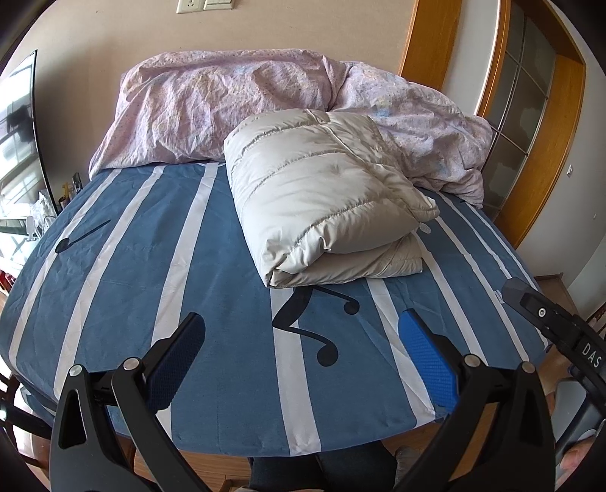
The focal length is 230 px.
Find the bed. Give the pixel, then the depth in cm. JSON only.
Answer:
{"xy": [113, 265], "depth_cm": 24.5}

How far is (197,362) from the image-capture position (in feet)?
0.634

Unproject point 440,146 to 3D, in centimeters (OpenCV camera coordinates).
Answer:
(38.7, -27.8, 52.9)

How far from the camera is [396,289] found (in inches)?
12.12

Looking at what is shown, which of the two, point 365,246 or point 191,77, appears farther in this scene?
point 191,77

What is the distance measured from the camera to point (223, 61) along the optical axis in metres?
0.415

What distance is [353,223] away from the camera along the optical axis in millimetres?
236

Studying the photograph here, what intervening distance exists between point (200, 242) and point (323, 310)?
7.65 inches

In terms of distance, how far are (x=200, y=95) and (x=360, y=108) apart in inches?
15.13

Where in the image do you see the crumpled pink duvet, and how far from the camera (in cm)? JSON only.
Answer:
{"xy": [227, 102], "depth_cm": 42.3}

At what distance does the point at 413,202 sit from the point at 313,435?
0.324 meters

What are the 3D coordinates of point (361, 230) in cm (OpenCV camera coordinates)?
(6.3, -1.7, 24.3)

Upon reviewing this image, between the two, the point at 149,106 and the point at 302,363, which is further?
the point at 149,106

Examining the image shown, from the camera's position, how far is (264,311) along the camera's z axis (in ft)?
0.831

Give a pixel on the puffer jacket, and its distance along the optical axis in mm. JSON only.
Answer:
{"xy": [321, 204], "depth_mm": 240}

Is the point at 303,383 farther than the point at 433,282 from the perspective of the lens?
No

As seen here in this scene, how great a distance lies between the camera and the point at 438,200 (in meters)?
0.593

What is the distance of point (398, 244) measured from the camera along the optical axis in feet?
1.034

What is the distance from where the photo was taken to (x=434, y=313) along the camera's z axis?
283 millimetres

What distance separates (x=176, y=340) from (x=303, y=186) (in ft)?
0.691
